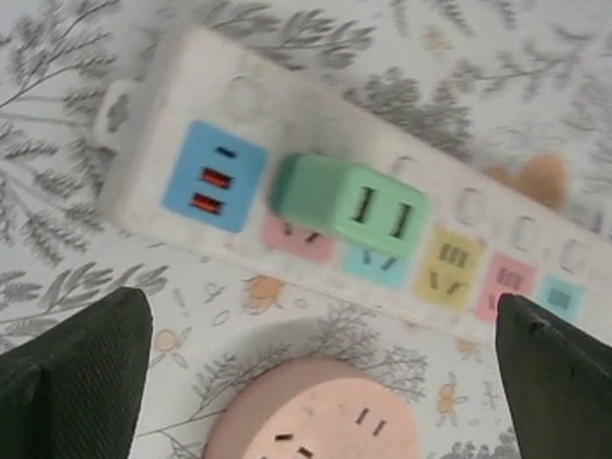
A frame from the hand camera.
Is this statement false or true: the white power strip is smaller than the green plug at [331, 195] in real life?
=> False.
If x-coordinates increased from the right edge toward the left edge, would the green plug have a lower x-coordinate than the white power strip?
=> Yes.
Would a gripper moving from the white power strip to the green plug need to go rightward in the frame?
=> Yes.
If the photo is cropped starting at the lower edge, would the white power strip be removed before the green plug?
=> No.
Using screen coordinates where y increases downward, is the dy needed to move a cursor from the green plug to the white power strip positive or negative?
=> Negative.
